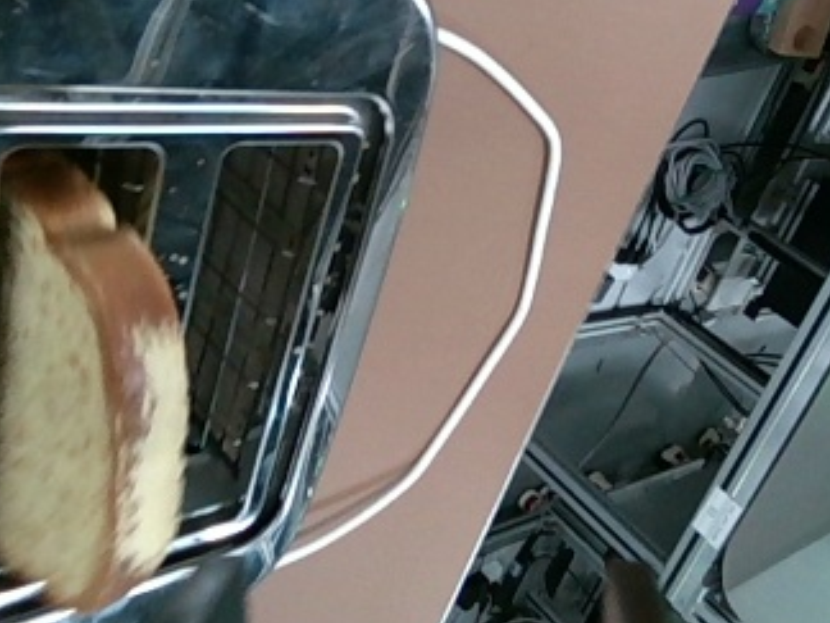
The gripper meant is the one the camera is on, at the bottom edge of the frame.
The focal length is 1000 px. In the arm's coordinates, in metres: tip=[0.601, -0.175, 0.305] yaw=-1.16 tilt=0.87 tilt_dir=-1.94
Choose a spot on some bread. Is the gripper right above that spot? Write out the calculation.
Bread: at (85, 385)
Where the gripper would land: (167, 309)
Error right in the picture ≈ -0.021 m
Error up in the picture ≈ -0.013 m
Picture right, in the arm's axes = (cos(yaw), sin(yaw)) = (cos(-1.16), sin(-1.16)) = (0.399, -0.917)
Picture up, in the arm's axes = (-sin(yaw), cos(yaw)) = (0.917, 0.399)
Move = error right × picture right + error up × picture up = -0.021 × (0.399, -0.917) + (-0.013) × (0.917, 0.399) = (-0.020, 0.014) m
Target = tip + move = (0.601, -0.175) + (-0.020, 0.014) = (0.581, -0.161) m
Distance to move = √((-0.020)² + 0.014²) = 0.024 m
Lined up (within 0.02 m)? 0.024 ≥ 0.02, so no
